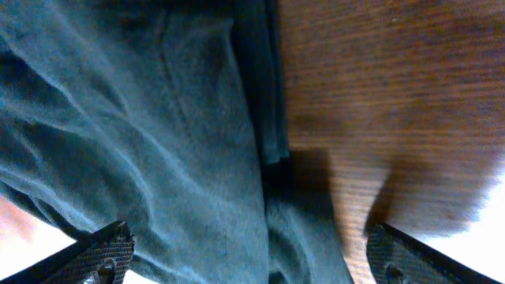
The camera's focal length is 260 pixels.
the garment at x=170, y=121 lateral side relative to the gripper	left
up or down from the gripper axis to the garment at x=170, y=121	up
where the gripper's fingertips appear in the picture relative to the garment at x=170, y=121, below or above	below
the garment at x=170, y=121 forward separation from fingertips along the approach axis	1.0 inches
